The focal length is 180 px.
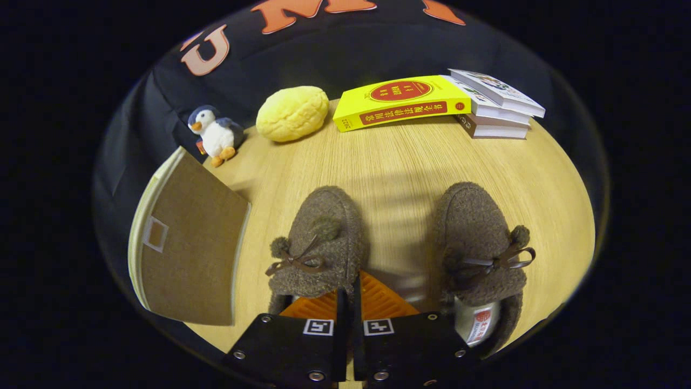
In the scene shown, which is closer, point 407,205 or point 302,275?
point 302,275

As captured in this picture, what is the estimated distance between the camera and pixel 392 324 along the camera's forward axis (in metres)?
0.06

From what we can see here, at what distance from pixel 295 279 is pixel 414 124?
12.75 inches

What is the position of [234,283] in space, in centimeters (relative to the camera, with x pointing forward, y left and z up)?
(19.5, 17.4, -14.0)

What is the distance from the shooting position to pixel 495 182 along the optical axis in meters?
0.18

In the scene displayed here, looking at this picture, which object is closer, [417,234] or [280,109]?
[417,234]

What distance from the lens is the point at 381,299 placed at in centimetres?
9.4

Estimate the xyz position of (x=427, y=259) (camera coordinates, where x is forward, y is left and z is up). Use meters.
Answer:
(0.161, -0.078, -0.067)

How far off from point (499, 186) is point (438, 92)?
214mm

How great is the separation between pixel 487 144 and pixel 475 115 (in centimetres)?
6.2

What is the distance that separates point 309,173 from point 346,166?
6.3 centimetres

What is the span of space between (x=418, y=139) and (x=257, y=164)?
327mm

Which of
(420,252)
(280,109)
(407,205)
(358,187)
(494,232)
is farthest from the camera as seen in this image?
(280,109)

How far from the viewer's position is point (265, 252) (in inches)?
8.48

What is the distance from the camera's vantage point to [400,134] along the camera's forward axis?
277 millimetres

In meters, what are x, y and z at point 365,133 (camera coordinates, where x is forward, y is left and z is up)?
(0.298, -0.026, 0.142)

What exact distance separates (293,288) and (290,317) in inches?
1.69

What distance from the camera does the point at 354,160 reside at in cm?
26.7

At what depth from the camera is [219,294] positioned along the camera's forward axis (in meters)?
0.16

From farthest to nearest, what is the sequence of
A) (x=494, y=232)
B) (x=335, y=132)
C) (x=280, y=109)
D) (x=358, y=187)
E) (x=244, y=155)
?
(x=244, y=155) > (x=335, y=132) > (x=280, y=109) > (x=358, y=187) > (x=494, y=232)

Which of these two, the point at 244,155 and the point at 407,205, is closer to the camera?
the point at 407,205

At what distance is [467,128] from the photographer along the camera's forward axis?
0.24 metres

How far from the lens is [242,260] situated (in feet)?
0.71
